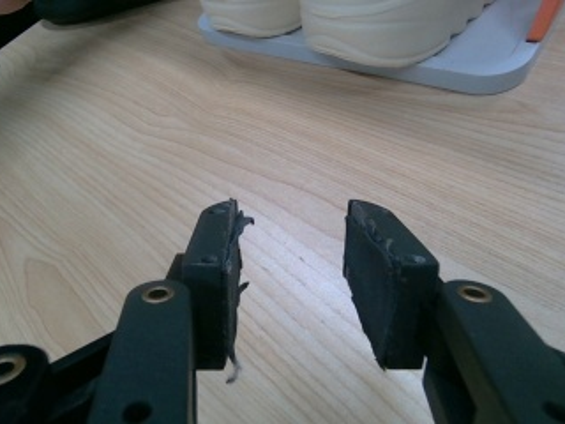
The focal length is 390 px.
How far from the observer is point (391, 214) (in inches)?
3.68

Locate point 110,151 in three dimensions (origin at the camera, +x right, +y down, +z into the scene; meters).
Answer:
(-0.121, -0.043, 0.262)

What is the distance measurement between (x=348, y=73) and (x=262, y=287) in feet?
0.491

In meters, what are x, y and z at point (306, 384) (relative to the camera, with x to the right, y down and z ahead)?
(0.009, 0.066, 0.148)

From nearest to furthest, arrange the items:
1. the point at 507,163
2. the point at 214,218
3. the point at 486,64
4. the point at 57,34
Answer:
the point at 214,218, the point at 507,163, the point at 486,64, the point at 57,34

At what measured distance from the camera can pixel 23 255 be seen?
0.226 meters

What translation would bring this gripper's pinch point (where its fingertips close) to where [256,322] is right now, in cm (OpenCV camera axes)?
(-1.4, 4.2, 5.4)

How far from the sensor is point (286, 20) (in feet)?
0.846

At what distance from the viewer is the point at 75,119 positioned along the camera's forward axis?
0.298 metres

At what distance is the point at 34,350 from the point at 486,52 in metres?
0.236

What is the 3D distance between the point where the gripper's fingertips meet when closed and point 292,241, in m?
0.074

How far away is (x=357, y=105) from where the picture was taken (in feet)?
0.744

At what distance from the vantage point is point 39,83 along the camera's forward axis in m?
0.348

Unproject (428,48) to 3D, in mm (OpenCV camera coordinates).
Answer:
(77, -87, 207)

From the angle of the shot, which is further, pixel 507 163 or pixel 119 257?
pixel 119 257

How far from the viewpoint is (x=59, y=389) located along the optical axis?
59 millimetres

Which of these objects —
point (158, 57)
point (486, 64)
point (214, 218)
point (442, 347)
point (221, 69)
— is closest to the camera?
point (442, 347)

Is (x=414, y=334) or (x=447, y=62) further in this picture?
(x=447, y=62)

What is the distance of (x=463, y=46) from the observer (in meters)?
0.215

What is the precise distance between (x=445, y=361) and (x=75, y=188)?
0.249 metres

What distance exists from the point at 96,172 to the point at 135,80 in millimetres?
97

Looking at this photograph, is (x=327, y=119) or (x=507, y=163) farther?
(x=327, y=119)

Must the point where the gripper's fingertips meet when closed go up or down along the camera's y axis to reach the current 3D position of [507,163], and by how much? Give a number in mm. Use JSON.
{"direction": "up", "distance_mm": 29}

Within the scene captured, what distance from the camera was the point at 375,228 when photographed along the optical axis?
8.7 cm

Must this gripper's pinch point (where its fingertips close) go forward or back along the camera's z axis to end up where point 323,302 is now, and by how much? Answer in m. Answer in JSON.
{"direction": "forward", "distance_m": 0.052}

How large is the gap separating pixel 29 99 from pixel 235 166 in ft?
0.802

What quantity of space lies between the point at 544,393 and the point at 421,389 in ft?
0.319
